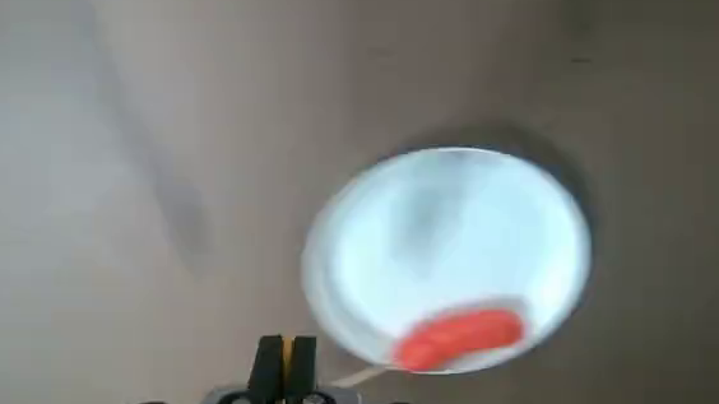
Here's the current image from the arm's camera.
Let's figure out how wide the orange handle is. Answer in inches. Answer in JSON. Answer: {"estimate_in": 1.2}
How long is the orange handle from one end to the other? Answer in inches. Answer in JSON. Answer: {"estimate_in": 3.8}
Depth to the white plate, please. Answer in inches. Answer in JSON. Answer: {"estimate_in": 13.3}
